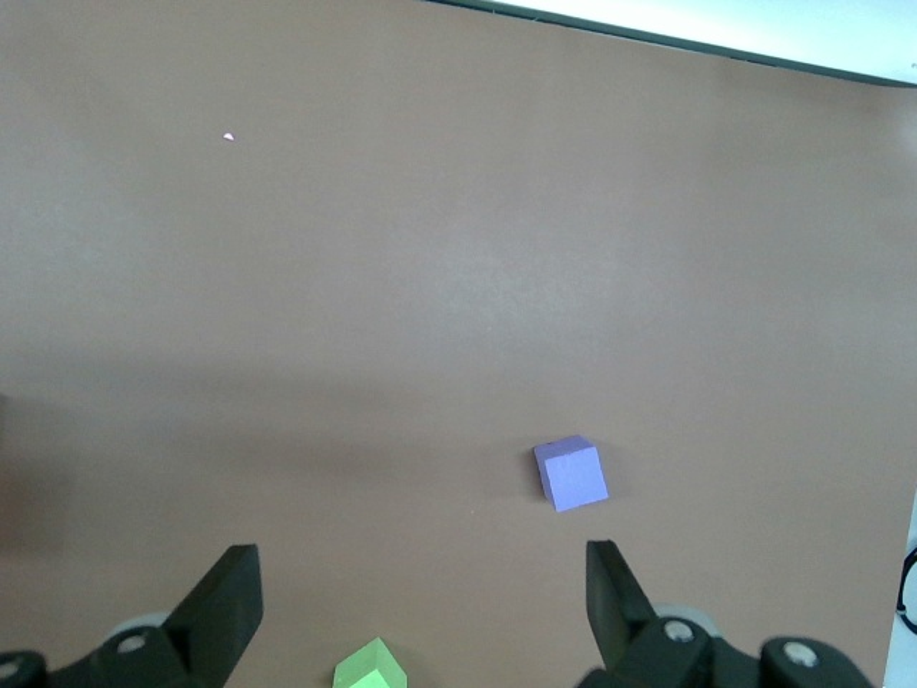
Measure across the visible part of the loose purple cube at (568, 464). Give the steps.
Real size ~ 7.8 cm
Endpoints: (562, 438), (579, 507)
Size in the image = sqrt((579 - 562)**2 + (507 - 438)**2) = 71 px
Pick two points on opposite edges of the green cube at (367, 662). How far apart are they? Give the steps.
Real size ~ 6.9 cm
Endpoints: (338, 662), (397, 662)
Size in the image = 397 - 338 = 59 px
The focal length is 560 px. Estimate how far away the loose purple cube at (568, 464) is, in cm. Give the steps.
Depth = focal length * real size / size in the image = 560 * 7.8 / 71 = 61.5 cm
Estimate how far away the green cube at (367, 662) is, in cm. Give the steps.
Depth = focal length * real size / size in the image = 560 * 6.9 / 59 = 65.5 cm
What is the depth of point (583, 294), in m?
0.642
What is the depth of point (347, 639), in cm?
64.4
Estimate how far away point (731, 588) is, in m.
0.673
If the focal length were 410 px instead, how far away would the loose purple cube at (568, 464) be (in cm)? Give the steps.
Depth = focal length * real size / size in the image = 410 * 7.8 / 71 = 45.0 cm
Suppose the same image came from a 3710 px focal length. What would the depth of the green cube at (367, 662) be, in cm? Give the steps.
Depth = focal length * real size / size in the image = 3710 * 6.9 / 59 = 433.9 cm
